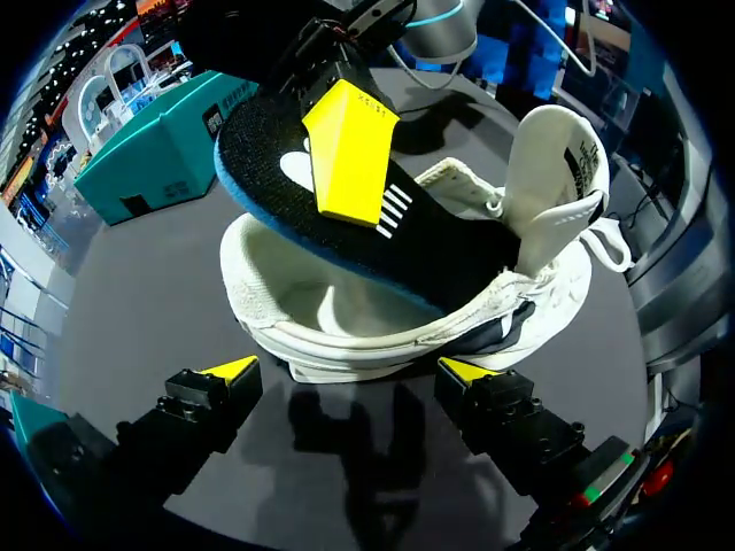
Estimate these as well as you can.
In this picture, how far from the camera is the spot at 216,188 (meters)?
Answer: 0.295
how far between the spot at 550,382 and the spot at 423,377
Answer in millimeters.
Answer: 126
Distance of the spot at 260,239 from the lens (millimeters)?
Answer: 95
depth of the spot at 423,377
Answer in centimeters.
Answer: 16.9
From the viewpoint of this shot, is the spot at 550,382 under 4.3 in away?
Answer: no
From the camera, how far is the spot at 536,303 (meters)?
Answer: 0.128
